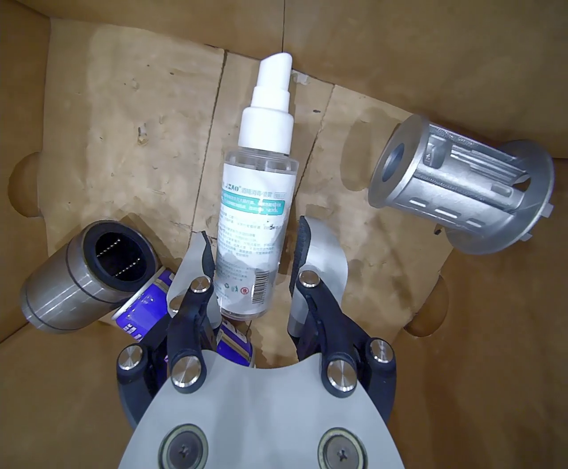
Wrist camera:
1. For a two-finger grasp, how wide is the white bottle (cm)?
3.5 cm
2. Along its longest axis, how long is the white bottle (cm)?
13.7 cm
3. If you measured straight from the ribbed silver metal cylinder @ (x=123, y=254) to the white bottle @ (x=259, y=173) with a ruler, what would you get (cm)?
10.6 cm
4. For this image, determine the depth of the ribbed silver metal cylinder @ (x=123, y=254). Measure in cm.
14.0 cm
